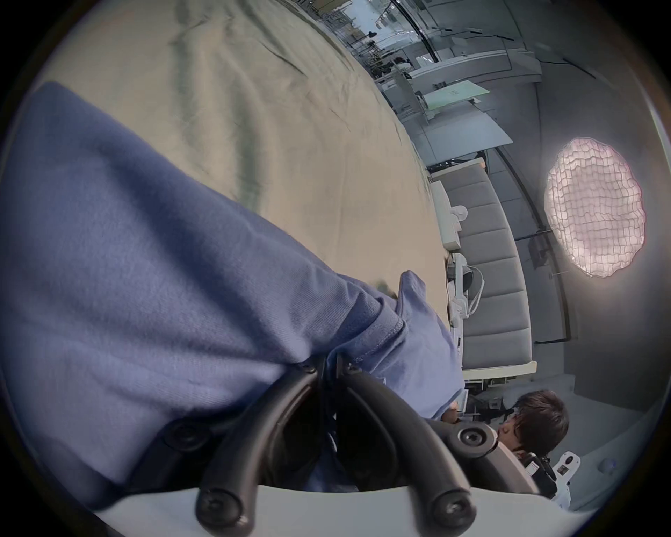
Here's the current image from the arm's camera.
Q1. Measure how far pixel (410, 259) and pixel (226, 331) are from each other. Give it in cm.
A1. Roughly 27 cm in a straight line.

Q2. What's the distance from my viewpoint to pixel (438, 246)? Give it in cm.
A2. Maybe 60 cm.

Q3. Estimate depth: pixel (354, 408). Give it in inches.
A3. Looks like 3 in.

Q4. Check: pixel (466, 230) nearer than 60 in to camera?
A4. yes

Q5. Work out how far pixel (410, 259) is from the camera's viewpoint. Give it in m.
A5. The camera is 0.29 m from pixel (410, 259).

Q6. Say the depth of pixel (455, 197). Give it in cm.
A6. Approximately 94 cm.

